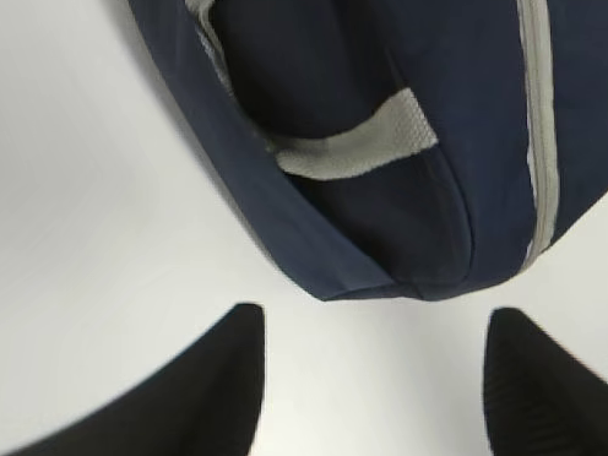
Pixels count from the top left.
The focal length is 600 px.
To bring the tool in line with the carry strap located at (348, 151), nudge it left.
Ignoring sideways offset, the carry strap located at (348, 151) is ahead of the fingertips along the gripper's pointing direction by 13.7cm.
